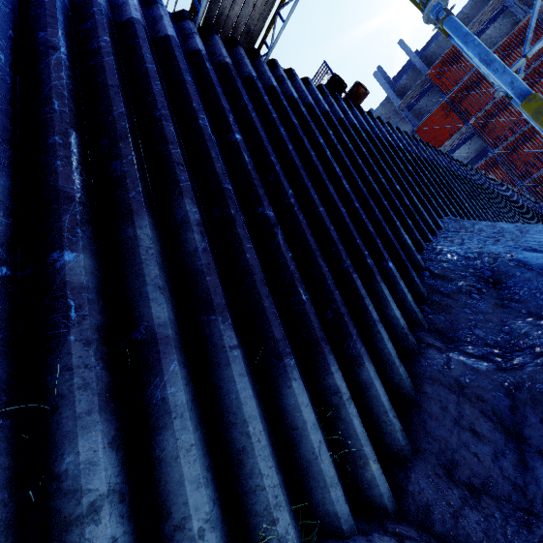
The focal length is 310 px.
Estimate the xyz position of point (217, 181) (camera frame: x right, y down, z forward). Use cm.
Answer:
(-60, -100, 347)

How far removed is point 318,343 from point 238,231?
1366 mm

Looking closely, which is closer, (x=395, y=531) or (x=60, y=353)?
(x=60, y=353)

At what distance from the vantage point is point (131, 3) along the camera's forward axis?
14.9 ft

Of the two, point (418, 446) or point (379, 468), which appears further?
point (418, 446)

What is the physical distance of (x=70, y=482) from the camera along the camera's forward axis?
5.07ft

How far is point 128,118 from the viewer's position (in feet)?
10.7

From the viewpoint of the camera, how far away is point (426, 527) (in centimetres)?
225

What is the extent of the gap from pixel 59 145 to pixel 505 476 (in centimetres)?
444

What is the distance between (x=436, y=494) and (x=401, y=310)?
2.28 metres

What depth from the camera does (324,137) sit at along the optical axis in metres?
6.12

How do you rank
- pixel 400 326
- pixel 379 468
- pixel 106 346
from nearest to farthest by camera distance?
pixel 106 346 → pixel 379 468 → pixel 400 326

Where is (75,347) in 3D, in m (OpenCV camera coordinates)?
(-1.17, 0.46, 1.84)

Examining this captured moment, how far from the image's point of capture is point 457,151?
3329cm

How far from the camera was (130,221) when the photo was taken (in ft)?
8.42

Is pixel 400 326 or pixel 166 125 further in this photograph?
pixel 400 326

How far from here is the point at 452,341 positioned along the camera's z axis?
12.8ft

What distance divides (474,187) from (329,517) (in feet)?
42.2

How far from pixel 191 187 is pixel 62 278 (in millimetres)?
1557

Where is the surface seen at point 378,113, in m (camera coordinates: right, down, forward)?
(14.23, -20.86, 41.38)

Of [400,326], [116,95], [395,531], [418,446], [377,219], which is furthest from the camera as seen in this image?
[377,219]

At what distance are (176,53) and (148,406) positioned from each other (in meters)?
4.73

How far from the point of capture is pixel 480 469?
2.49 metres
